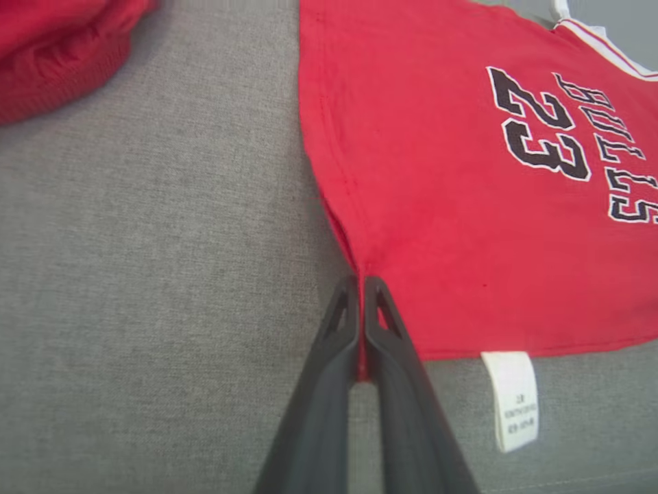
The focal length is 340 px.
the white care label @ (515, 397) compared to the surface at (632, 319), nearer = the white care label @ (515, 397)
